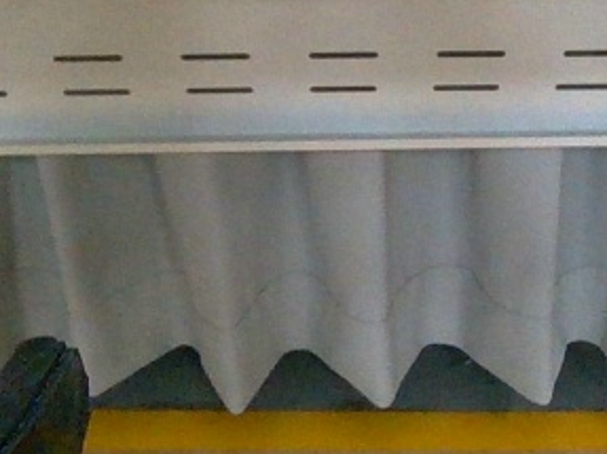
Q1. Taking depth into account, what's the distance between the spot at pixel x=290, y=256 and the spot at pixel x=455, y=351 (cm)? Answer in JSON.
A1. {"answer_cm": 16.8}

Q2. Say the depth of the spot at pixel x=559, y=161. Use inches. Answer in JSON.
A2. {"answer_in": 28.1}

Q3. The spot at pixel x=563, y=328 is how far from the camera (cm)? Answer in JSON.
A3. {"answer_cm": 71.5}

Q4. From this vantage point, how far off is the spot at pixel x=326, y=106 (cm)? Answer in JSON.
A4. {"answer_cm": 64.9}

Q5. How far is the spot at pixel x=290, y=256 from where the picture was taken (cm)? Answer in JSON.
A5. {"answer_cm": 76.5}

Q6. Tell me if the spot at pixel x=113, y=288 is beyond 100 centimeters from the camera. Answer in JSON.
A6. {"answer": false}

